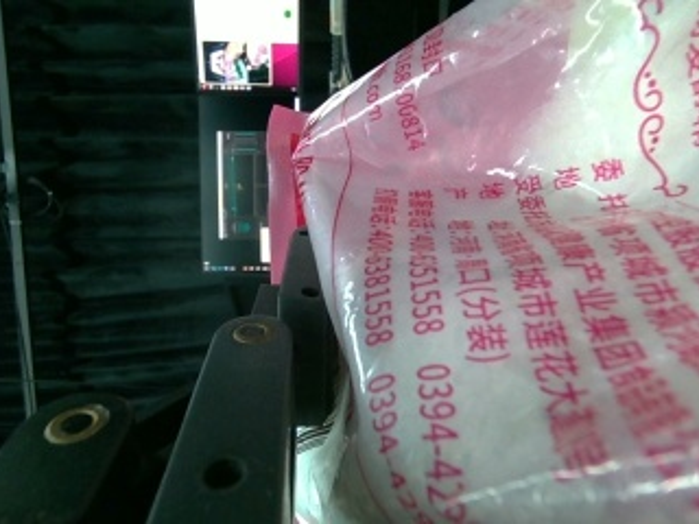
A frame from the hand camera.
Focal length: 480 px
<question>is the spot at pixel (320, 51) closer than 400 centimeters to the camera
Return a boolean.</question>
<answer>true</answer>
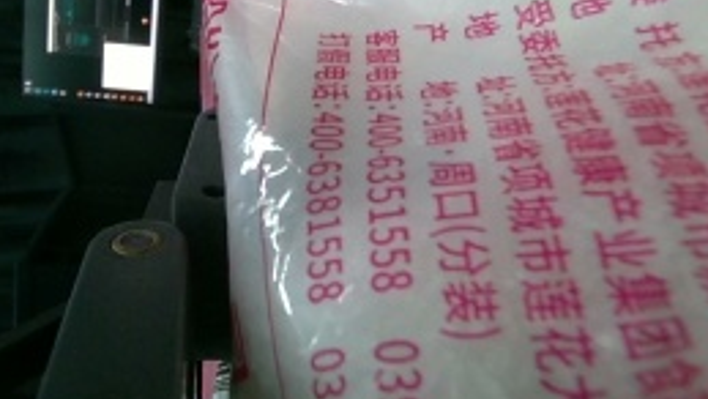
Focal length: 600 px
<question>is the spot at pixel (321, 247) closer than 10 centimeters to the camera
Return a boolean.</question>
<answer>true</answer>
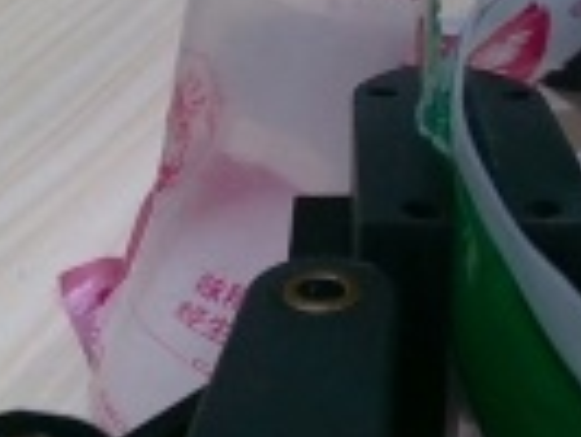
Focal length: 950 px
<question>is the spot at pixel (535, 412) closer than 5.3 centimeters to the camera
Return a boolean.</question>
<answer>false</answer>
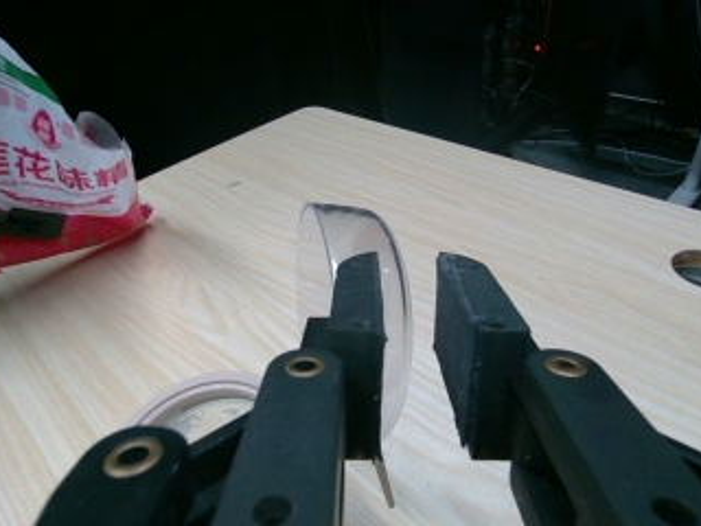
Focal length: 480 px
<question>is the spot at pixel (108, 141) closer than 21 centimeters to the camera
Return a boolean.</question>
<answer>false</answer>
